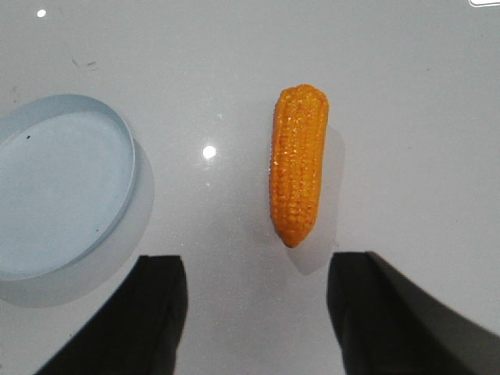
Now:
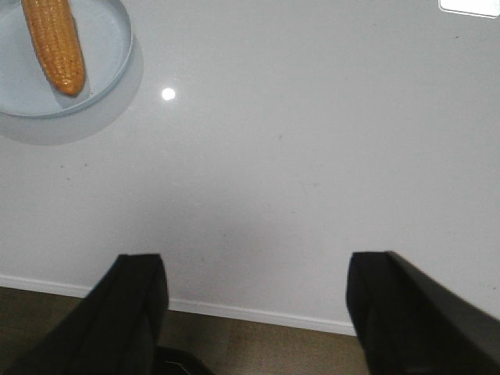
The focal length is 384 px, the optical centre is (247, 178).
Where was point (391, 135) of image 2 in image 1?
[490, 214]
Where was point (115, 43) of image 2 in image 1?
[118, 161]
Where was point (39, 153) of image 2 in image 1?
[45, 319]
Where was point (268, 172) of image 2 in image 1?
hidden
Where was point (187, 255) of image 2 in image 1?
out of view
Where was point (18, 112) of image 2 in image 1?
[18, 269]
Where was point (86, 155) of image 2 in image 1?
hidden
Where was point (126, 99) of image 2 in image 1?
[137, 229]
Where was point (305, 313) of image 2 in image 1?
out of view
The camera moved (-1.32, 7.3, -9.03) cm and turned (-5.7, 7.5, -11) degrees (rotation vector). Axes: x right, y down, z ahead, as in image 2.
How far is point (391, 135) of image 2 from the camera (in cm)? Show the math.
Same point in image 1: (490, 214)
Lens distortion: small
Corrected for the turn = (490, 214) rotated by (5.7, -7.5, 11) degrees = (416, 212)
Shift in y = 212 - 135 = 77 px
Pixels from centre = 212 - 178 = 34 px
Depth = (focal length · move down - pixels from centre · move ahead) / shift = (384 · 7.3 - 34 · (-9.03)) / 77 = (2803.2 - (-307.02)) / 77 = 3110.22 / 77 = 40.4 cm
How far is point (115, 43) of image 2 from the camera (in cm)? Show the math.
Same point in image 1: (118, 161)
Lens distortion: small
Corrected for the turn = (118, 161) rotated by (5.7, -7.5, 11) degrees = (67, 89)
Shift in x = 67 - 115 = -48 px
Pixels from centre = 67 - 247 = -180 px
Depth = (focal length · move right - pixels from centre · move ahead) / shift = (384 · (-1.32) - (-180) · (-9.03)) / (-48) = (-506.88 - 1625.4) / (-48) = -2132.28 / (-48) = 44.4 cm
